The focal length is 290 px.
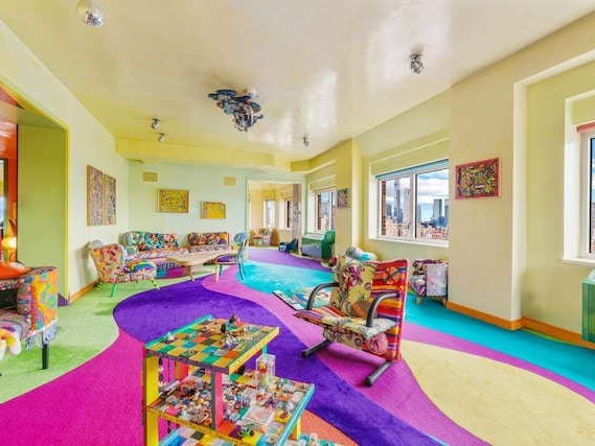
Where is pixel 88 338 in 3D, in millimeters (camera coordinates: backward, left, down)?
(-2812, 1961, 1092)

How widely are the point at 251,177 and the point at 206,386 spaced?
6.92 m

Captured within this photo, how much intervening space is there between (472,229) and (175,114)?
14.8 ft

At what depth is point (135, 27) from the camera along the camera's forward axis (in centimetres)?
247

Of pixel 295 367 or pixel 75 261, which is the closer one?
pixel 295 367

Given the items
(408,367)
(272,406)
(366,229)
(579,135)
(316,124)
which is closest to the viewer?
(272,406)

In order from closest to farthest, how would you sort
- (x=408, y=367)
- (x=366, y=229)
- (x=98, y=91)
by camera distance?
(x=408, y=367) → (x=98, y=91) → (x=366, y=229)

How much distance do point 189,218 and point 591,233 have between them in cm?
734

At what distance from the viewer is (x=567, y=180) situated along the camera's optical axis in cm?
266

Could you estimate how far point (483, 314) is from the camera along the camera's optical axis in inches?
124

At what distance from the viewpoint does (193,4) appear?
2209 mm

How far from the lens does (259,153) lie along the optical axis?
7263 millimetres

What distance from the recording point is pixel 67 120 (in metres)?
3.74

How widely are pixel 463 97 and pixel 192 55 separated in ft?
9.94

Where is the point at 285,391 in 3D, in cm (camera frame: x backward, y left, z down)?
(-146, 5, 85)

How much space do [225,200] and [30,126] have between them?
4346 mm

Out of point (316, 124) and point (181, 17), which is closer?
point (181, 17)

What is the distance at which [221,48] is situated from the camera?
9.11ft

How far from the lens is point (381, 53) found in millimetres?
2780

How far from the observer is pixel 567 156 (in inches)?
104

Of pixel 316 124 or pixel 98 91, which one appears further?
pixel 316 124

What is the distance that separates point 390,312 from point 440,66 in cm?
260

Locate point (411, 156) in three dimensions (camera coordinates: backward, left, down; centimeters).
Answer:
(-484, -196, -115)
